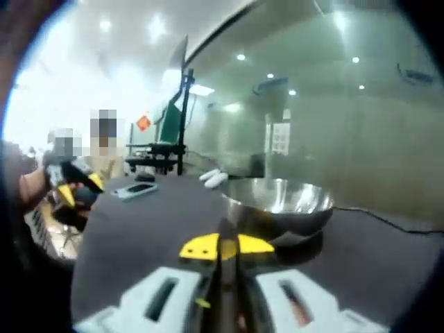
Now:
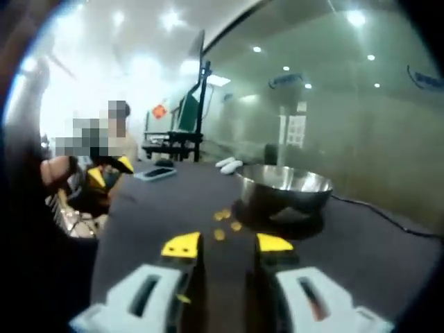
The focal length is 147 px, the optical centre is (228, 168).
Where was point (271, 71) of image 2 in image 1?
[255, 79]
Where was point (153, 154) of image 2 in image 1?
[137, 167]
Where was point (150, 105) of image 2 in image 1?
[134, 116]
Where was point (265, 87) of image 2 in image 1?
[249, 95]
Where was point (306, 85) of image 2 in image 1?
[290, 92]
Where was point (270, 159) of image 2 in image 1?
[257, 169]
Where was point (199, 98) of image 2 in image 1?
[181, 108]
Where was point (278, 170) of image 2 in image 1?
[269, 183]
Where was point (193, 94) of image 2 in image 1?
[175, 104]
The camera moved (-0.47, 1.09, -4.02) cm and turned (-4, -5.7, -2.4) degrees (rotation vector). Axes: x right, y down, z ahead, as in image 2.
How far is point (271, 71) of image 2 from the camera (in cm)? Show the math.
In image 1: (255, 79)
Lens distortion: too large to triangulate
Depth ≈ 72.2 cm
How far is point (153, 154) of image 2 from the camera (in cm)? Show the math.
In image 1: (137, 167)
Lens distortion: too large to triangulate
Depth ≈ 174.5 cm
